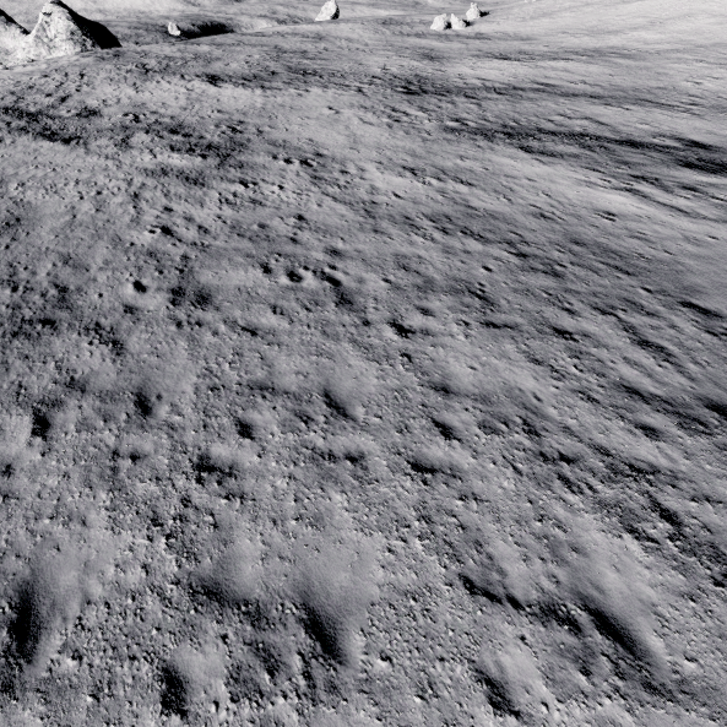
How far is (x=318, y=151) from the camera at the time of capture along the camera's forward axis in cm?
2176

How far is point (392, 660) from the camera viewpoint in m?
5.21

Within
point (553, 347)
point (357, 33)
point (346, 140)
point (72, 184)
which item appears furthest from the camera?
point (357, 33)

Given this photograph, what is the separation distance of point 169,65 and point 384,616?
57.9 m

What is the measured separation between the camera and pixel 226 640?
536 cm

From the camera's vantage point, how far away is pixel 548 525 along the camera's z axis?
21.6 feet

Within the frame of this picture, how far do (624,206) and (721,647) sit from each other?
16.5m

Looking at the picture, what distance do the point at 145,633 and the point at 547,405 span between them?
8.17m

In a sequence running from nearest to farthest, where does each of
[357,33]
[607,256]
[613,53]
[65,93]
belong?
[607,256], [65,93], [613,53], [357,33]

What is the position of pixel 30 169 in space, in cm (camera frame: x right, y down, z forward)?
(-1615, -939, 1913)

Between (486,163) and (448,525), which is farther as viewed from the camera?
(486,163)

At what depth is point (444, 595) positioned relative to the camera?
5.79 meters

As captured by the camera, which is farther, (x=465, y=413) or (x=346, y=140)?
(x=346, y=140)

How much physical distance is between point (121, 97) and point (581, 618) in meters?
42.7

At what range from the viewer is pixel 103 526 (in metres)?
6.50

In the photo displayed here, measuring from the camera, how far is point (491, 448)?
7684 millimetres

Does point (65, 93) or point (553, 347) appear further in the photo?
point (65, 93)

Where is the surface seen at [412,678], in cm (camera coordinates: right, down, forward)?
(64, 410, 508)

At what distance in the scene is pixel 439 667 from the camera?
203 inches

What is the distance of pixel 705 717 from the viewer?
4815 millimetres

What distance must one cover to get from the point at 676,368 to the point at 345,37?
264ft

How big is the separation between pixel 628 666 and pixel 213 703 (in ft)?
17.8

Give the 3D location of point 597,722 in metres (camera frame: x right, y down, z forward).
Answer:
(2.88, 4.41, 4.78)
